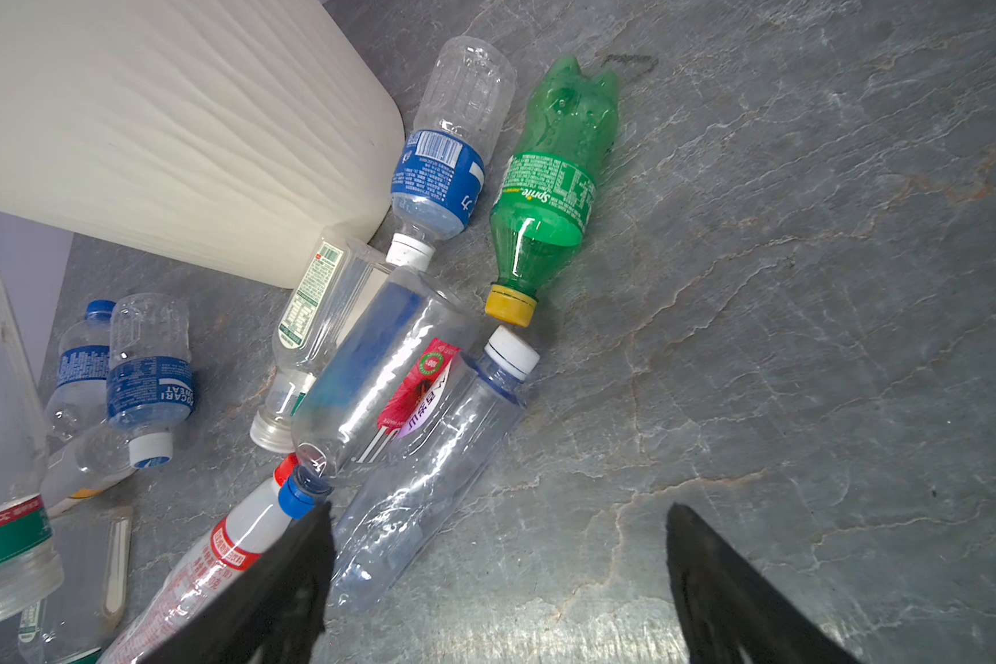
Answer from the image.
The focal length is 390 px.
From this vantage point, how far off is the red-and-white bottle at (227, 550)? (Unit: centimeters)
~27.8 cm
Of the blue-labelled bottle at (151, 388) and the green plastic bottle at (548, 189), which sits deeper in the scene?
the blue-labelled bottle
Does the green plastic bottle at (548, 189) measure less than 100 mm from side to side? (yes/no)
yes
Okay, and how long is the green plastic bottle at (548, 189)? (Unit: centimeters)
~14.9 cm
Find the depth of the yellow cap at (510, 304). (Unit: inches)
~9.2 in
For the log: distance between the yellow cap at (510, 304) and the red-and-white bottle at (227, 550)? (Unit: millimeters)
~267 mm
